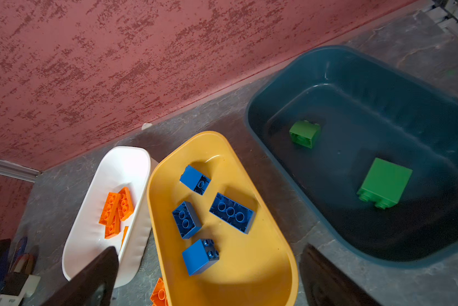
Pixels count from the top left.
If the image centre were the origin and the x-axis pointed right, would the green brick seen at x=385, y=182's x value be positive or negative?
=> Positive
Suppose a detector swapped the horizontal pixel positions of the green brick seen at x=385, y=182 and the blue lego seen at x=201, y=255, with x growing rightward. Would the x-value it gives the blue lego seen at x=201, y=255 be too large or too small?
=> Too large
If rows were numbered upward starting from the bottom edge, which of the blue brick seen at x=193, y=179 or the blue lego seen at x=201, y=255 would be in a higher-numbered row?
=> The blue brick
